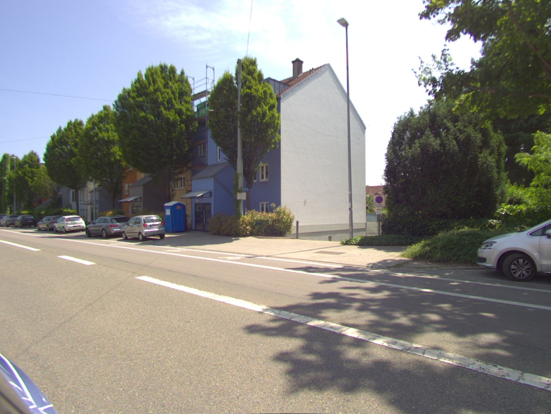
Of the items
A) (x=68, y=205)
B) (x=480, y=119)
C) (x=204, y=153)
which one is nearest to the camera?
(x=480, y=119)

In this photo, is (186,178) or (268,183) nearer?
(268,183)

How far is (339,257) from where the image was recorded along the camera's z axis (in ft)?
39.8

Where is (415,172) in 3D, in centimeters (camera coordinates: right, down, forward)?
(620, -150, 1498)

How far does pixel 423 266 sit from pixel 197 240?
1368 cm

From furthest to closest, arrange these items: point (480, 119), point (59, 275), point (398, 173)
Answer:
point (398, 173) > point (480, 119) > point (59, 275)

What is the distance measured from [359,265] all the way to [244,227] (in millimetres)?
11496

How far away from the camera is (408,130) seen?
15.9m

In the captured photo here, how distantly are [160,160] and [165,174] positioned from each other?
2.05m

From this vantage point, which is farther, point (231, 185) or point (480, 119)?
point (231, 185)

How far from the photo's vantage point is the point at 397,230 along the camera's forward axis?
16.0m

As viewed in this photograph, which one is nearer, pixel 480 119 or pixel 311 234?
pixel 480 119

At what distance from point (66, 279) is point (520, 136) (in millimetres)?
28935

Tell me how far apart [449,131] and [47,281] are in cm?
1493

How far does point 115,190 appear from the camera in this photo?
37.2 meters

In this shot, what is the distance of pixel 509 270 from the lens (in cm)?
755

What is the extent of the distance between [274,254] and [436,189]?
7402mm

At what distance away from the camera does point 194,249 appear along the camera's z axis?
54.1 ft

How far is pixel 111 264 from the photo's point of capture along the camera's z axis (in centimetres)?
1024

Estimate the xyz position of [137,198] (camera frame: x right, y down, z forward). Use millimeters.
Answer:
(-12873, -808, 32869)

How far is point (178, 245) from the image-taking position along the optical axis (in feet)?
61.0

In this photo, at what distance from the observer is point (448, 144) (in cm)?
1376

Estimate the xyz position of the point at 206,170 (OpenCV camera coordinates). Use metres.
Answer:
(-5.50, -2.83, 27.58)
